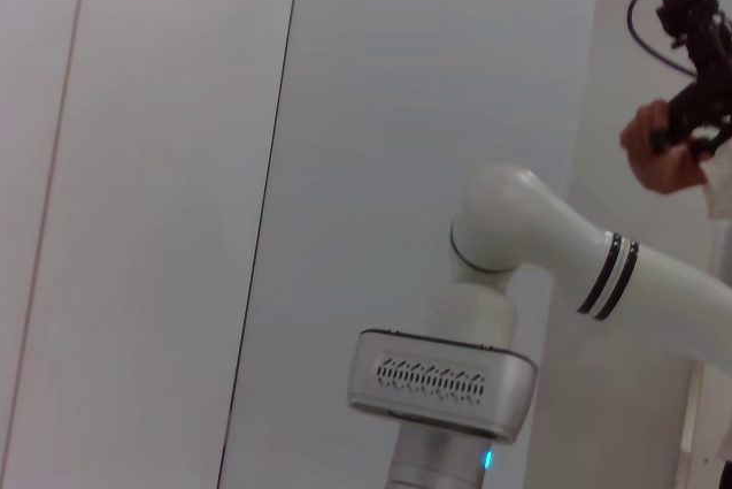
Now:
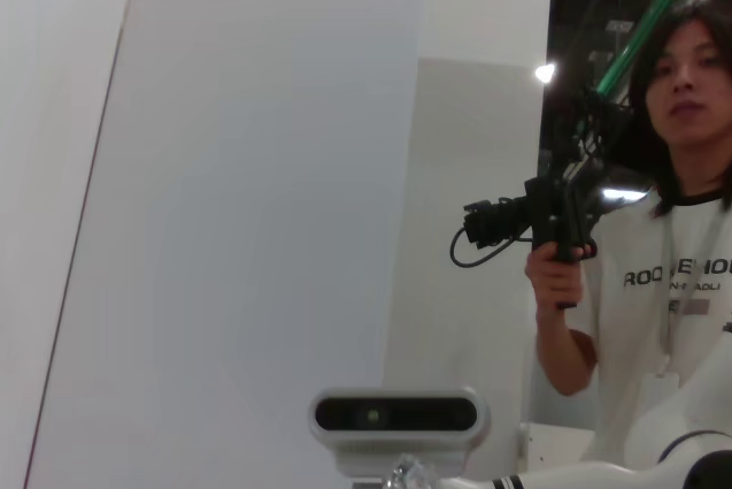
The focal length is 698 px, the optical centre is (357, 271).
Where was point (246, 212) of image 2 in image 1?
[420, 131]
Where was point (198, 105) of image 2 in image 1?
[374, 25]
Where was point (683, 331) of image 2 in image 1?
out of view
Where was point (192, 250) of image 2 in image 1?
[370, 169]
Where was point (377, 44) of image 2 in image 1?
out of view
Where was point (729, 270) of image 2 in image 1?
out of view
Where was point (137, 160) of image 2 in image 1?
[319, 84]
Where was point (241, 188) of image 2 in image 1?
[415, 107]
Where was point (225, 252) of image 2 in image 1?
[400, 171]
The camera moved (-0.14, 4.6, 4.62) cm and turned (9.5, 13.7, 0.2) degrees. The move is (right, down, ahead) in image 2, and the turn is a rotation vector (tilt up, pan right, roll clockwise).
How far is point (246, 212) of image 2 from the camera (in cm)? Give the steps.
Match in image 1: (420, 131)
Lens distortion: small
Without the rotation = (420, 131) rotated by (-9.5, -13.7, -0.2) degrees = (252, 249)
Shift in y = 249 - 212 = 37 px
Pixels from centre = 249 - 271 = -22 px
Depth = (focal length * move down - pixels from centre * move ahead) / shift = (698 * 4.6 - (-22) * 4.62) / 37 = (3210.8 - (-101.64)) / 37 = 3312.44 / 37 = 89.5 cm
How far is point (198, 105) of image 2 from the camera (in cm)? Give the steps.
Match in image 1: (374, 25)
Lens distortion: small
Without the rotation = (374, 25) rotated by (-9.5, -13.7, -0.2) degrees = (207, 146)
Shift in y = 146 - 105 = 41 px
Pixels from centre = 146 - 271 = -125 px
Depth = (focal length * move down - pixels from centre * move ahead) / shift = (698 * 4.6 - (-125) * 4.62) / 41 = (3210.8 - (-577.5)) / 41 = 3788.3 / 41 = 92.4 cm
